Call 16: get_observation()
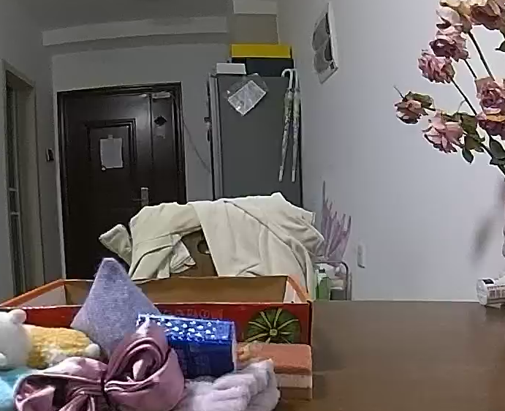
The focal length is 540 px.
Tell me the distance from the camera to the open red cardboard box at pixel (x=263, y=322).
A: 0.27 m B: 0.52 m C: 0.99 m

B: 0.52 m

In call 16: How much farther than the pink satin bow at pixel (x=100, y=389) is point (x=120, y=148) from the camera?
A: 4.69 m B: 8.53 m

A: 4.69 m

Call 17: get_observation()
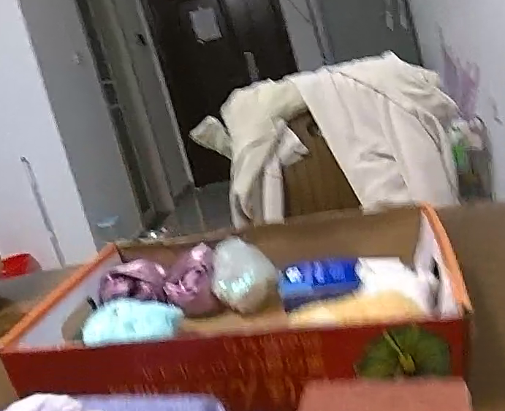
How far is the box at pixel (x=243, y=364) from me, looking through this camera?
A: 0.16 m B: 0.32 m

B: 0.32 m

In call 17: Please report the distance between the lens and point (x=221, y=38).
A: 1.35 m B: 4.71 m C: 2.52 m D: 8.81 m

B: 4.71 m

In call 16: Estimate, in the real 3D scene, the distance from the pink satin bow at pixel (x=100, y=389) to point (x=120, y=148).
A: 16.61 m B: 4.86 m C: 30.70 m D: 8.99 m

B: 4.86 m

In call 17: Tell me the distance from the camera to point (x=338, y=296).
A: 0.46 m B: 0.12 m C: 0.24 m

A: 0.46 m

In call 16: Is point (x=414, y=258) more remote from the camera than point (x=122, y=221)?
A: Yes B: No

B: No

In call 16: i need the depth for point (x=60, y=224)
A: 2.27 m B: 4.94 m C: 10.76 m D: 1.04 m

B: 4.94 m

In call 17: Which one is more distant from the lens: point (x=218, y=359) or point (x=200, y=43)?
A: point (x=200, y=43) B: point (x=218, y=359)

A: point (x=200, y=43)

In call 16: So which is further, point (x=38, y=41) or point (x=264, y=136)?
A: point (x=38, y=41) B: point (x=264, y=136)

A: point (x=38, y=41)

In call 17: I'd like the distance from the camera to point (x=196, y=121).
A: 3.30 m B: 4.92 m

B: 4.92 m

